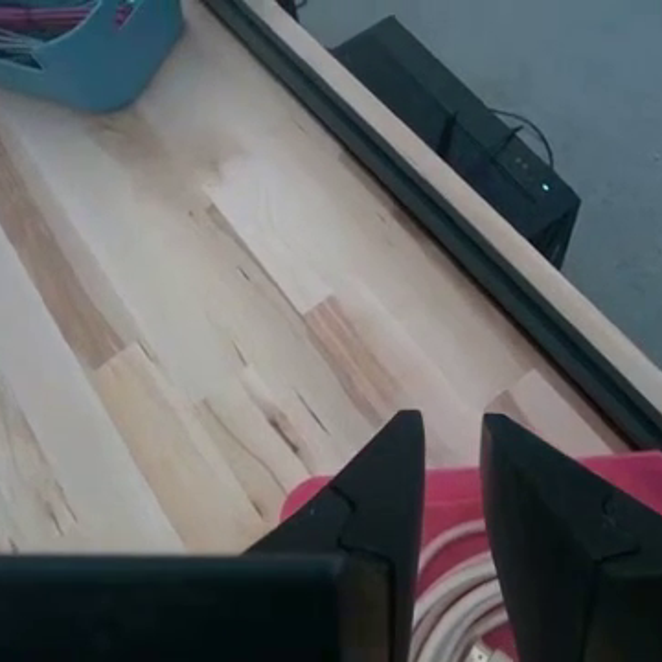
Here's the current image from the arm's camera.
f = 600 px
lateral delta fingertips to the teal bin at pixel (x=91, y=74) 22.7 centimeters to the left
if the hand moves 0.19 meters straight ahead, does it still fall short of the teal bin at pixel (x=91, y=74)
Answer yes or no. yes
